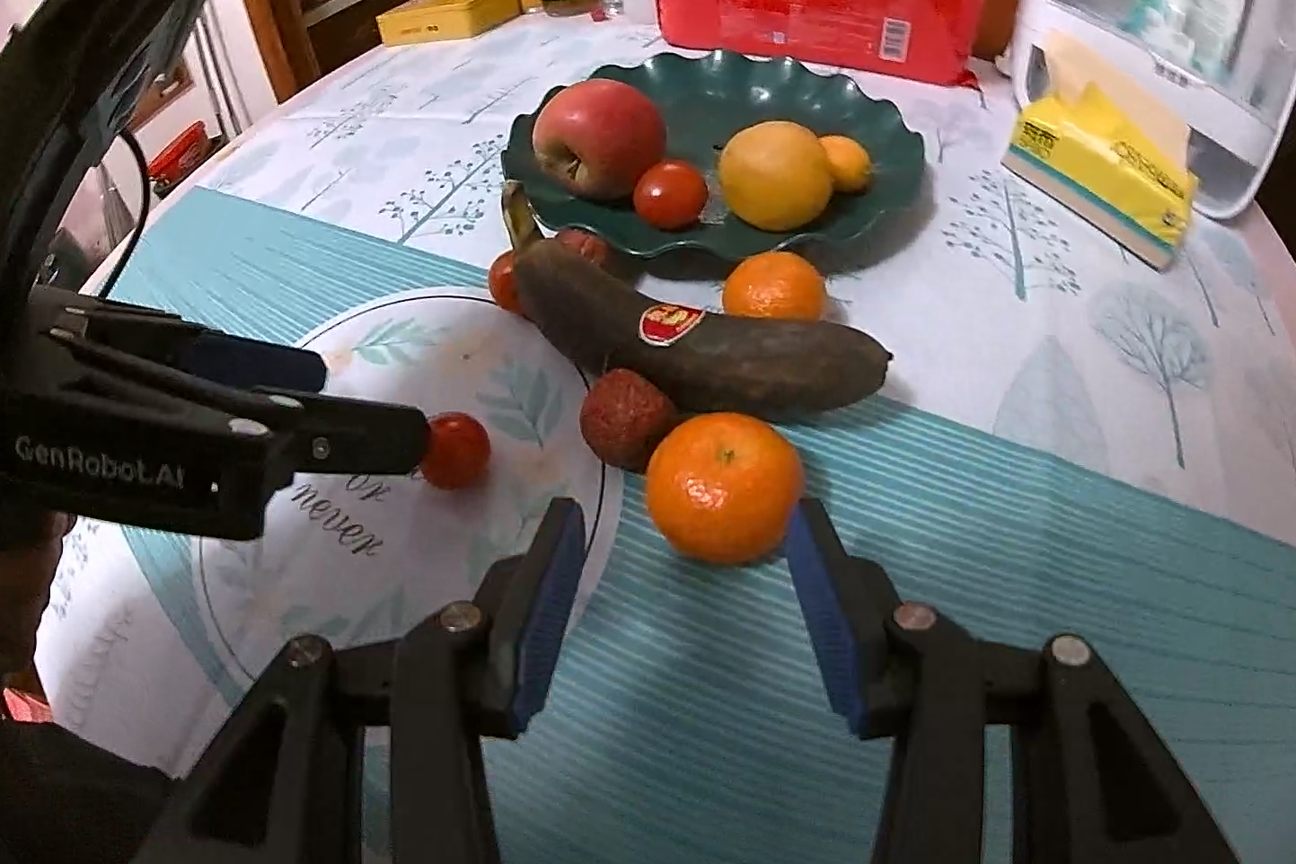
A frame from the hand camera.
Exceeds 0.02 m in width: the small red tomato at <670, 198>?
yes

Camera-to-small red tomato at <670, 198> range? Use meters.
about 0.244 m

How far is the small red tomato at <670, 198> located from the reddish apple at <600, 133>? Use meters.
about 0.045 m

Tell me how far into the scene the reddish apple at <600, 133> sits, measured from the camera. Use meters.
about 0.235 m

